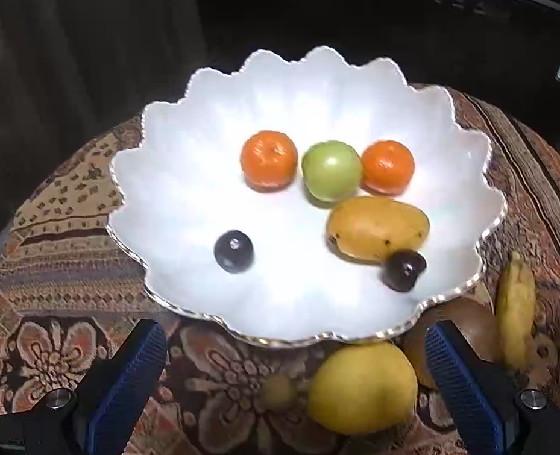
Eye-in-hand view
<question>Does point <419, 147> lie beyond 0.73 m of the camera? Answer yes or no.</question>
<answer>No</answer>
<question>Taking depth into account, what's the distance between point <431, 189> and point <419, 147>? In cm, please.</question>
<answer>4.2 cm</answer>
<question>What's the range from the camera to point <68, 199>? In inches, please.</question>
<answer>12.9 in</answer>
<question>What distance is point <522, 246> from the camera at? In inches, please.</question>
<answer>10.7 in</answer>
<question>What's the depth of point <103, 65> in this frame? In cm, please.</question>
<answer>44.3 cm</answer>
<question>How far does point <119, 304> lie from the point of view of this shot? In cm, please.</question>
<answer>26.0 cm</answer>
